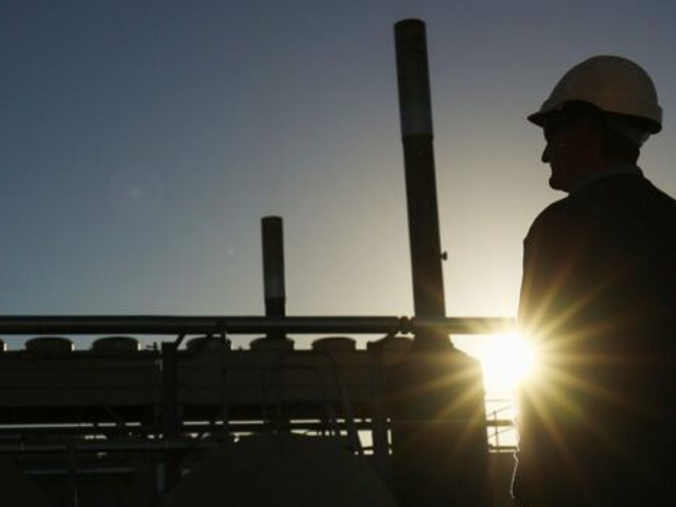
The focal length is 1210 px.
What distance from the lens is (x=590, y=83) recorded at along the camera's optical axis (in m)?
2.86

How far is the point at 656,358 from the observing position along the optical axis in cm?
251

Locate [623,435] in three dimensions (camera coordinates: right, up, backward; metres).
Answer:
(0.58, -0.37, -2.47)

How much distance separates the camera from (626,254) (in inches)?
101

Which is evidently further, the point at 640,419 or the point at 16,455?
the point at 16,455

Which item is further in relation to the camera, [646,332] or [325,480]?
[325,480]

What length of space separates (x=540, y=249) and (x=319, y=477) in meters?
2.80

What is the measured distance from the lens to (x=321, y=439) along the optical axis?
17.9 feet

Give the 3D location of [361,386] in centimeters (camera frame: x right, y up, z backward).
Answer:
(45, -251, -2276)

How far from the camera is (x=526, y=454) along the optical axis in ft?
8.49

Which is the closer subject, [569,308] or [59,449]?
[569,308]

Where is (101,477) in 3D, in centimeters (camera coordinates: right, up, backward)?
(-233, -221, -1190)

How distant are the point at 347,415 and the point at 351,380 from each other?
16.3 metres

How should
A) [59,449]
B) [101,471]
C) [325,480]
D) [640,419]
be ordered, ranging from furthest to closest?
[101,471] → [59,449] → [325,480] → [640,419]

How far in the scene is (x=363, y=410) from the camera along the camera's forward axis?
83.7ft

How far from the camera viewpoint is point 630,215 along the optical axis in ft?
8.58

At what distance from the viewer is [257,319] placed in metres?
6.31

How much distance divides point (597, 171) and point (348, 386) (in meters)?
19.8

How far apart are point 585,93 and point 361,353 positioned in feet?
68.4

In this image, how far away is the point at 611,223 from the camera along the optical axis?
2.60 m

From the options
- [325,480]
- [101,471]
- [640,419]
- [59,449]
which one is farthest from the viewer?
[101,471]

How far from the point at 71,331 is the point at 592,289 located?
13.3 ft

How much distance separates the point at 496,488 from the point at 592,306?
17.7m
